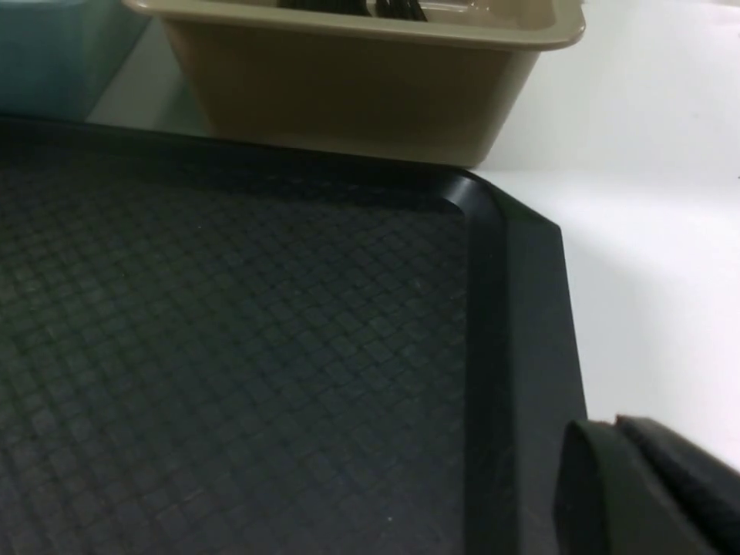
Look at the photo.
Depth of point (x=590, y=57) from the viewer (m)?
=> 0.521 metres
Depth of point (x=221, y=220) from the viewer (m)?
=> 0.349 metres
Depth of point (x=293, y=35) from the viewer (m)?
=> 0.336 metres
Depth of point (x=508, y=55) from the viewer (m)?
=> 0.336 metres
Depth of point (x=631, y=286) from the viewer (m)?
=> 0.335 metres
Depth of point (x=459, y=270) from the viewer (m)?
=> 0.329 metres
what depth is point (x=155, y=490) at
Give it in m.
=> 0.236 metres
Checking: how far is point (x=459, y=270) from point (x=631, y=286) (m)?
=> 0.083 metres
